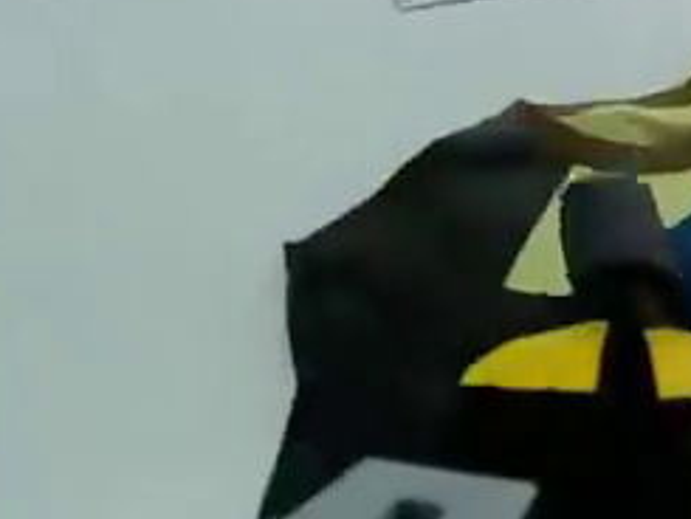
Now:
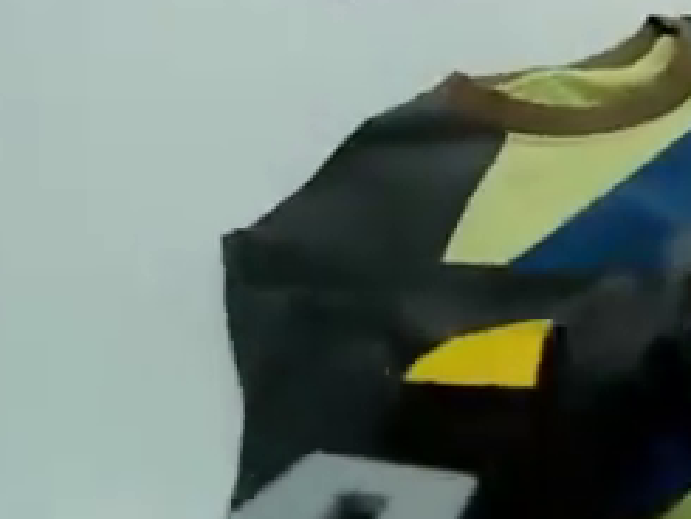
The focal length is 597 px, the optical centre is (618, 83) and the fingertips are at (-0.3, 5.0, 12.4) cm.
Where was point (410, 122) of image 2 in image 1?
[476, 146]
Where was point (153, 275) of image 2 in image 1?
[207, 273]
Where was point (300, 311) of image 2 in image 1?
[359, 324]
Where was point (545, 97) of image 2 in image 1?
[608, 132]
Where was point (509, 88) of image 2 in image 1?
[573, 121]
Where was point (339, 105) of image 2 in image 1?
[403, 124]
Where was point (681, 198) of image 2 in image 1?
out of view
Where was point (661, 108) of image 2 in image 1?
out of view
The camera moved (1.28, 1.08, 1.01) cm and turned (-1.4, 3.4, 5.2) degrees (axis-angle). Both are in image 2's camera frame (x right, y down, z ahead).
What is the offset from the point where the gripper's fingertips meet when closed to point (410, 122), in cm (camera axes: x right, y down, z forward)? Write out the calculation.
In image 1: (476, 146)
Lens distortion: too large to triangulate
Depth ≈ 23.0 cm
Right of the camera ≈ -8.4 cm
Down from the camera ≈ 1.6 cm
Offset = (right, down, depth) − fingertips = (-8.4, 1.6, 23.0) − (-0.3, 5.0, 12.4) = (-8.1, -3.4, 10.6) cm
Between the fingers? no
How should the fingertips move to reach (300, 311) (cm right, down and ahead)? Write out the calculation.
In image 1: (359, 324)
Lens distortion: too large to triangulate
Depth ≈ 15.5 cm
Right of the camera ≈ -9.8 cm
Down from the camera ≈ 7.0 cm
Offset = (right, down, depth) − fingertips = (-9.8, 7.0, 15.5) − (-0.3, 5.0, 12.4) = (-9.5, 2.0, 3.1) cm
Between the fingers? no
